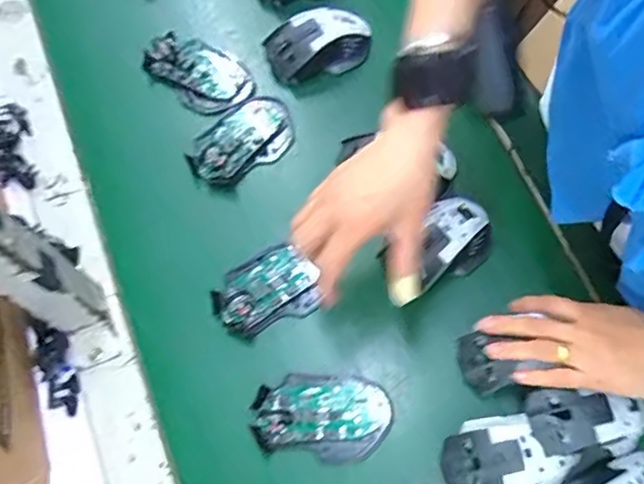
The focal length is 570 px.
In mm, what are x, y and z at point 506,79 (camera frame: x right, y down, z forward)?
(125, -108, 385)

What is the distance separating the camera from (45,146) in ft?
2.083

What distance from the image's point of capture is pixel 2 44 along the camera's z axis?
701 mm

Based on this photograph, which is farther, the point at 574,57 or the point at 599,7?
the point at 574,57

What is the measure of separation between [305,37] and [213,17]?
0.407 feet

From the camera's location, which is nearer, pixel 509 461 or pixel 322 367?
pixel 509 461

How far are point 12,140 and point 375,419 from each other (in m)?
0.449

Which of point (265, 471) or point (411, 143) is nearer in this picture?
point (411, 143)

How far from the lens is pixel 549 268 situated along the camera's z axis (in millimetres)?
585

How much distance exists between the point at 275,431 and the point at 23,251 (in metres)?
0.224

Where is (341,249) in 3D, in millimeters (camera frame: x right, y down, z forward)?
(16, 6, 425)

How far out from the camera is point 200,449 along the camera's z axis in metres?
0.488

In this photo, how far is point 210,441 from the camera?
19.33 inches

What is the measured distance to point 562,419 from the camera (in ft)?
1.368

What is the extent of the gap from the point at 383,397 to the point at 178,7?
48.9cm

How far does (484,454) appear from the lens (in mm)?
432

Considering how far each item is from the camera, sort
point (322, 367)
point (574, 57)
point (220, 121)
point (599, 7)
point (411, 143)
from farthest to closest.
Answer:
point (220, 121)
point (322, 367)
point (574, 57)
point (411, 143)
point (599, 7)

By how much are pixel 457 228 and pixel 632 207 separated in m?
0.244

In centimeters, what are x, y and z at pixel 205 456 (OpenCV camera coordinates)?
(-9.5, 18.0, 48.5)

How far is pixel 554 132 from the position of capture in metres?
0.489

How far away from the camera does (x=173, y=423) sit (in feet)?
1.646

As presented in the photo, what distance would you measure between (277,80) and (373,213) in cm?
29.7

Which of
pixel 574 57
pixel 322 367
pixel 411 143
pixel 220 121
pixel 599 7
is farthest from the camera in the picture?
pixel 220 121
